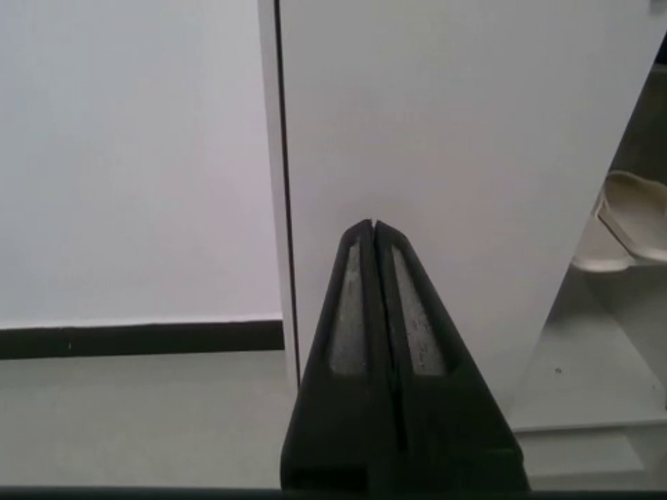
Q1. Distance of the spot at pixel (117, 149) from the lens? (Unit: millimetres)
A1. 533 mm

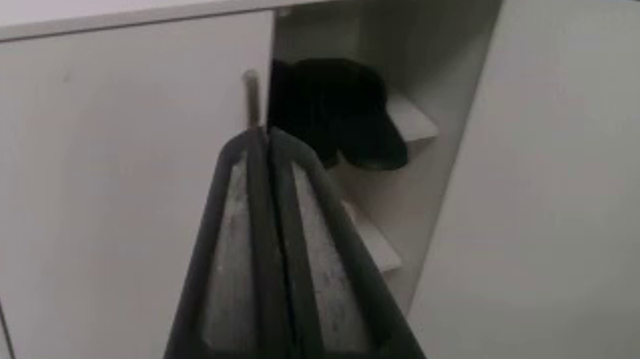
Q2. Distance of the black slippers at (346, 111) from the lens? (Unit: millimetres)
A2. 669 mm

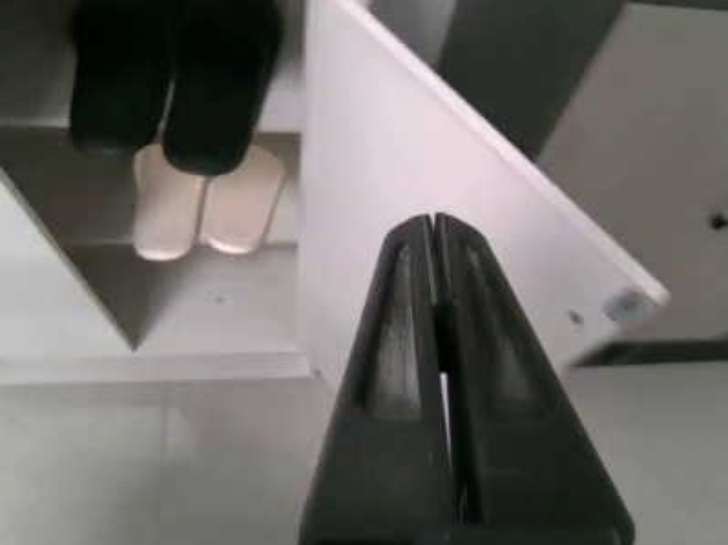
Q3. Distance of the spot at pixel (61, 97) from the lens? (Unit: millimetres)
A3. 586 mm

